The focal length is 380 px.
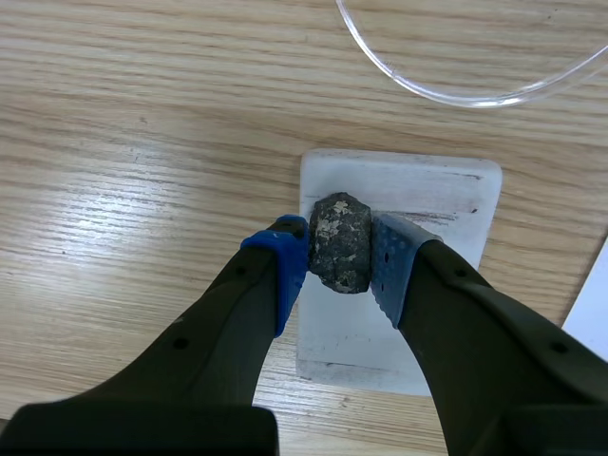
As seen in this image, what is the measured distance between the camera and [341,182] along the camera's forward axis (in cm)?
11.6

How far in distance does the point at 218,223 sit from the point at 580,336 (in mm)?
149

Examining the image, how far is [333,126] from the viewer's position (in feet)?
0.399

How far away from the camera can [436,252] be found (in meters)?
0.105

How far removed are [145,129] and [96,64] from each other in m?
0.025

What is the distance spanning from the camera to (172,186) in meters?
0.140

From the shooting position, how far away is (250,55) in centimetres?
11.5

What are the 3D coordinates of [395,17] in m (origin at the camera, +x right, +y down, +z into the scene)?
(0.025, -0.061, 0.104)

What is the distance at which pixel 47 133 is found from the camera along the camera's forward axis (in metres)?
0.137

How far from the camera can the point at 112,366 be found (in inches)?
7.67

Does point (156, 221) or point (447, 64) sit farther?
point (156, 221)

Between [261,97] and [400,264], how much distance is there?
0.226 ft

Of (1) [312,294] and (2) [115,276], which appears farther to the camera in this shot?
(2) [115,276]

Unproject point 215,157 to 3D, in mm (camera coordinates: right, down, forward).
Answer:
(-33, -28, 132)

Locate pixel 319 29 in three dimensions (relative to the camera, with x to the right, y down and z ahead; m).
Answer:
(0.004, -0.060, 0.109)

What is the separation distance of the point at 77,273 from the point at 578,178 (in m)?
0.200

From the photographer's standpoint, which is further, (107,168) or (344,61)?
(107,168)

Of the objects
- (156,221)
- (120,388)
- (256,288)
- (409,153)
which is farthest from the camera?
(156,221)

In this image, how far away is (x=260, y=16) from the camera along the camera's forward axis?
0.359ft

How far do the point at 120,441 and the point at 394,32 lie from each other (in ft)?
0.374

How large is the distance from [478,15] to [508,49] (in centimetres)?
1.3

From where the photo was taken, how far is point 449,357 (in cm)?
9.7

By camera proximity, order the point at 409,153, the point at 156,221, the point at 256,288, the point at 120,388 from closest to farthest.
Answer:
1. the point at 120,388
2. the point at 256,288
3. the point at 409,153
4. the point at 156,221
